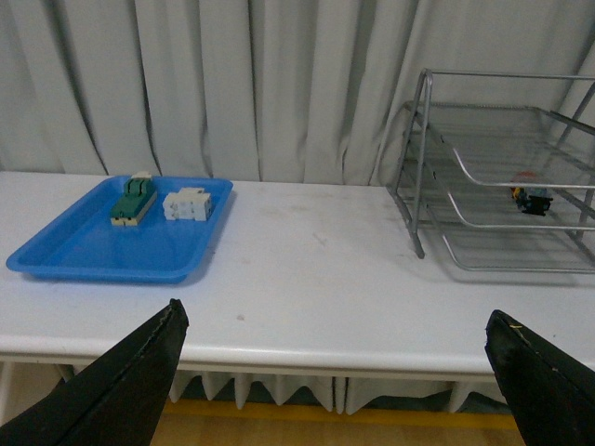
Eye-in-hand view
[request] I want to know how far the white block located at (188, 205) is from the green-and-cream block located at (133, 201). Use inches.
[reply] 3.9 inches
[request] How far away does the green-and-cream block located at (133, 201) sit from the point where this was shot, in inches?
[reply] 25.5 inches
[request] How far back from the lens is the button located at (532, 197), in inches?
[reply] 26.4 inches
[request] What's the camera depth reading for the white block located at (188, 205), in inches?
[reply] 25.4 inches
